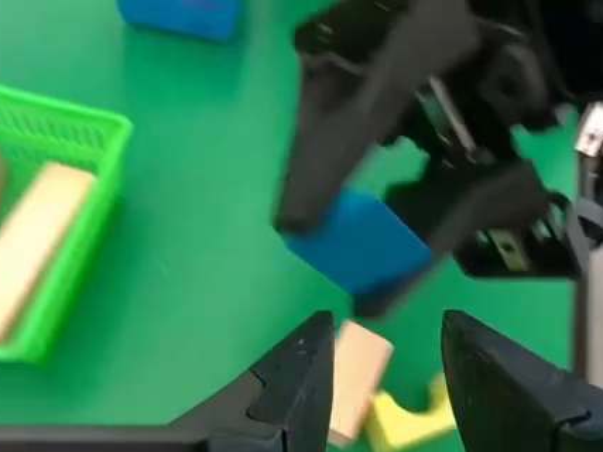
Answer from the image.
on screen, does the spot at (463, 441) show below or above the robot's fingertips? below
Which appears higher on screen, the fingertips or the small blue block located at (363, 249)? the small blue block located at (363, 249)
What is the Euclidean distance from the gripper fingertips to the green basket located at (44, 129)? about 27.5cm
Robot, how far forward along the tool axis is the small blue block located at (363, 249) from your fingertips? about 3.1cm
